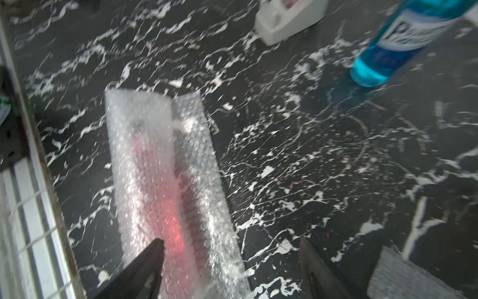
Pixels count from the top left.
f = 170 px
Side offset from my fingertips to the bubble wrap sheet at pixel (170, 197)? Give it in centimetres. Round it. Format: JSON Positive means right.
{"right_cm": -8}
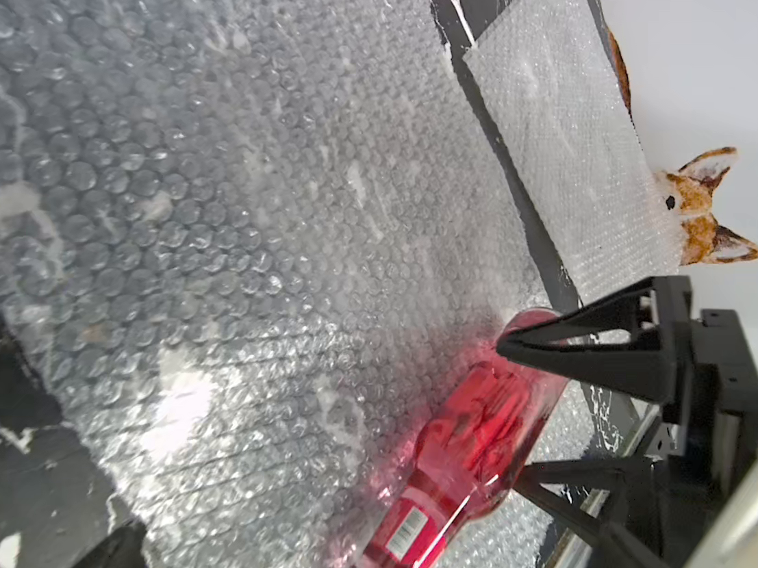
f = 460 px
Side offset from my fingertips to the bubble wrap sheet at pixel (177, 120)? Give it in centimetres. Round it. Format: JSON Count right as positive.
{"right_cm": -8}
